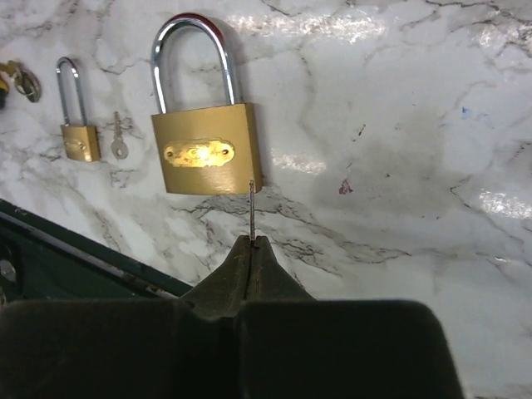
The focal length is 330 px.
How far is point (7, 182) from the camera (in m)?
0.328
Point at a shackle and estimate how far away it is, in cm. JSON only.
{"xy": [187, 20], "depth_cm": 17.4}
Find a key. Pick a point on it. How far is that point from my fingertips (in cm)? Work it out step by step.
Where the fingertips would meet: pixel (254, 244), depth ~ 14.9 cm
Key: pixel (119, 147), depth ~ 24.0 cm
Forward = object depth - fingertip depth = 24.0 - 14.9 = 9.1 cm
Right of the fingertips ~ -10.4 cm
Down from the fingertips ~ -5.9 cm
Straight-line distance = sqrt(forward**2 + right**2 + down**2) = sqrt(9.1**2 + (-10.4)**2 + (-5.9)**2) = 15.0 cm
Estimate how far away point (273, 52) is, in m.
0.169
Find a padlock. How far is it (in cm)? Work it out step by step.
Position in the image: (80, 139)
Edge pixels: (64, 56), (84, 160)
Span in pixels = sqrt((84 - 64)**2 + (160 - 56)**2) = 106 px
Real span ~ 7.5 cm
Depth = focal length * real span / span in pixels = 330 * 7.5 / 106 = 23.3 cm
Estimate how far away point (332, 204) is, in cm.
18.1
